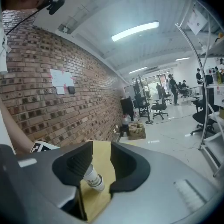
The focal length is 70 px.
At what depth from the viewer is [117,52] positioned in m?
1.893

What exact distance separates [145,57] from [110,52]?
194.9 centimetres

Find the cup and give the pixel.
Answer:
(93, 177)

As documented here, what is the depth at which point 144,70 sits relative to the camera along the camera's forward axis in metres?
4.068

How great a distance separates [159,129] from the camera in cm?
169.6

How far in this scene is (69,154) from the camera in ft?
0.191

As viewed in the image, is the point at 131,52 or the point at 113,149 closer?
the point at 113,149

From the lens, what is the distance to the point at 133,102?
11.558ft

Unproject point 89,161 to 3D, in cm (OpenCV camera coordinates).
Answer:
(-3.6, 8.6, 9.3)

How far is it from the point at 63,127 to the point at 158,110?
3.304 metres

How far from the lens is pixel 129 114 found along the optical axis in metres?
2.552

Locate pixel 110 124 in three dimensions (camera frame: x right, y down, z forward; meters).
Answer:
(-0.041, 0.291, 1.481)

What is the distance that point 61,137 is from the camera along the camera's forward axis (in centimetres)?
50.6

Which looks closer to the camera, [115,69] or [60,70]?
[60,70]

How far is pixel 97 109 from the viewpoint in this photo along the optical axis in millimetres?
1157

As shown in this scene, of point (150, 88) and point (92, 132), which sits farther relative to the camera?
point (150, 88)

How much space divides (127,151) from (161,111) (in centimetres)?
321.1

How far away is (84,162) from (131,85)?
409.4 cm
